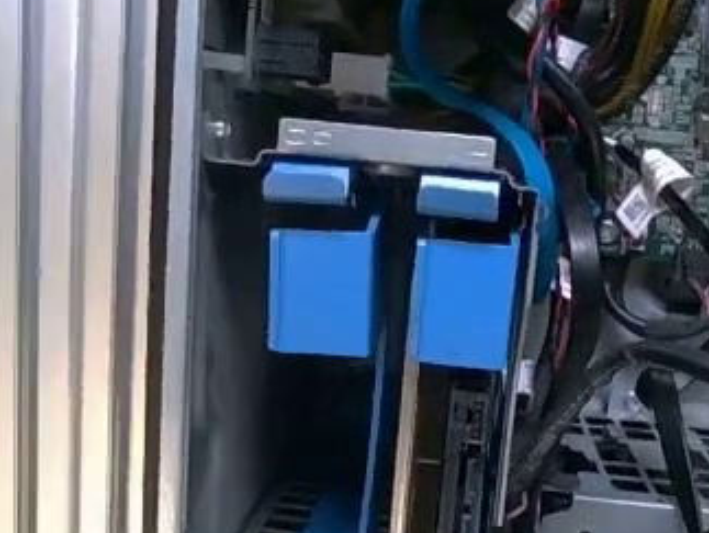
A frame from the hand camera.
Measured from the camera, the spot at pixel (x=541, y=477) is 23.5 cm away.
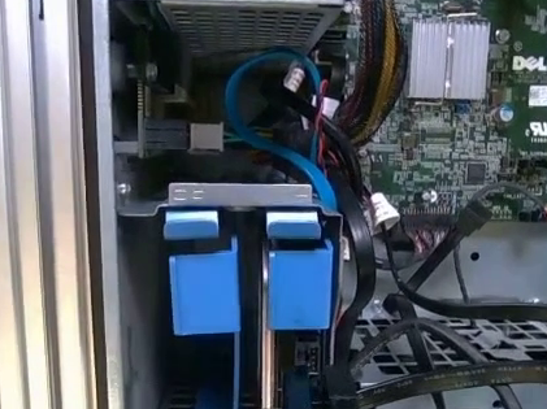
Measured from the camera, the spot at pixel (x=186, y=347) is 30.0 cm away.
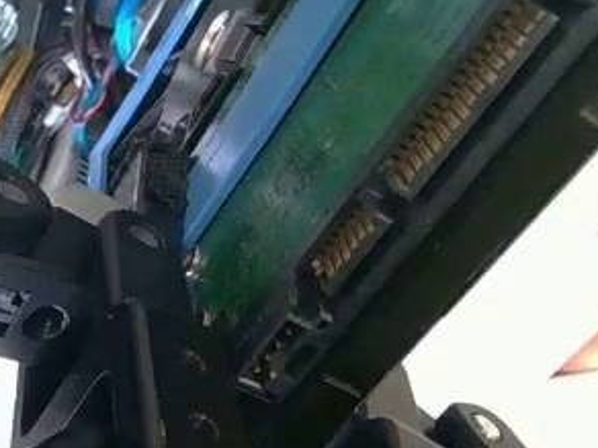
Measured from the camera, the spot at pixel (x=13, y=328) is 10.2 cm away.
